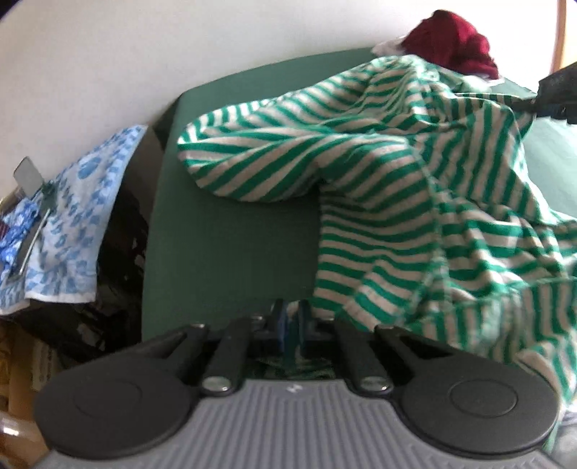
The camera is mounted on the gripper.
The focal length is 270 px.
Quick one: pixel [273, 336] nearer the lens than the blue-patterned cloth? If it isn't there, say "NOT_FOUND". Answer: yep
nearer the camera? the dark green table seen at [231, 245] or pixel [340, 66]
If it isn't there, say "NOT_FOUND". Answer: dark green table seen at [231, 245]
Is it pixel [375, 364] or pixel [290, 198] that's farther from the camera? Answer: pixel [290, 198]
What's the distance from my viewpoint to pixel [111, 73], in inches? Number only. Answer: 17.6
